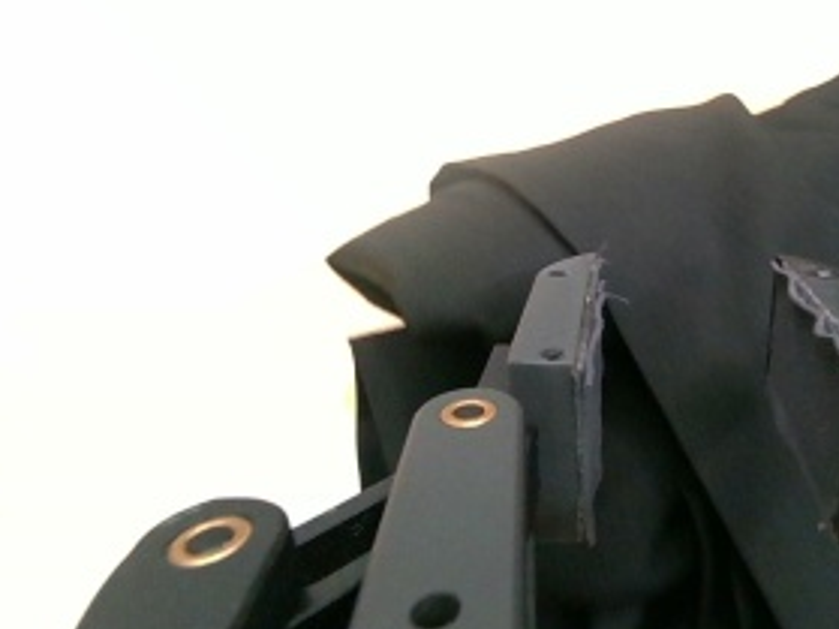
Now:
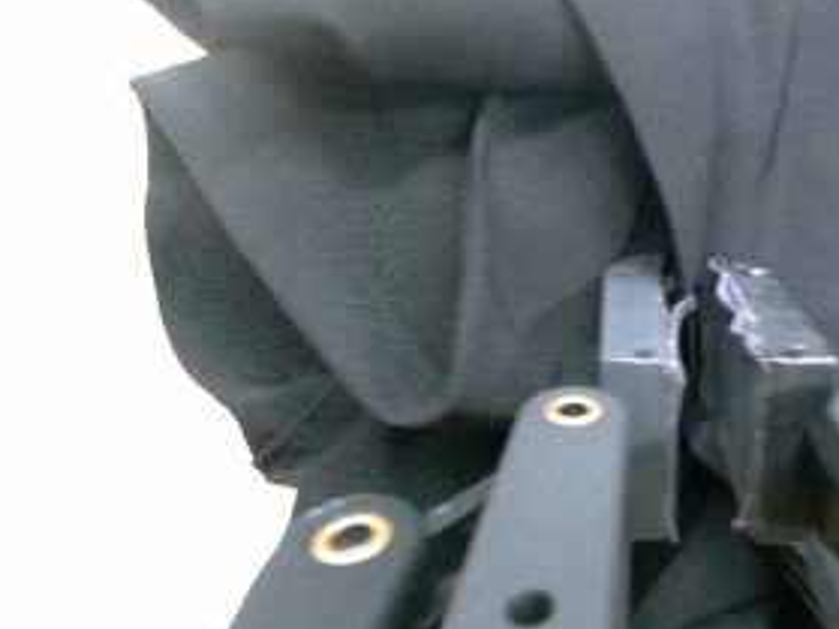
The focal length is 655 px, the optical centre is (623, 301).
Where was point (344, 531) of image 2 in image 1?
on the gripper
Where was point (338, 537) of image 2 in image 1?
on the gripper
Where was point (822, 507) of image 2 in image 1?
on the gripper
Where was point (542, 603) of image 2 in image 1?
on the gripper
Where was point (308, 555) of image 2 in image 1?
on the gripper
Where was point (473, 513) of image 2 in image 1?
on the gripper
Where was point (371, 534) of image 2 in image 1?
on the gripper
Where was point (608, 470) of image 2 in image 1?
on the gripper
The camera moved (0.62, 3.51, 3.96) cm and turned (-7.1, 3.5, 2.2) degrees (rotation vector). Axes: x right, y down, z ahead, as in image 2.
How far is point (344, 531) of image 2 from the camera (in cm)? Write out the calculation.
Same point in image 1: it moves with the camera, so can't triangulate
Depth: about 6.0 cm
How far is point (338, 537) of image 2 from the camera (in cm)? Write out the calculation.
Same point in image 1: it moves with the camera, so can't triangulate
Depth: about 5.9 cm
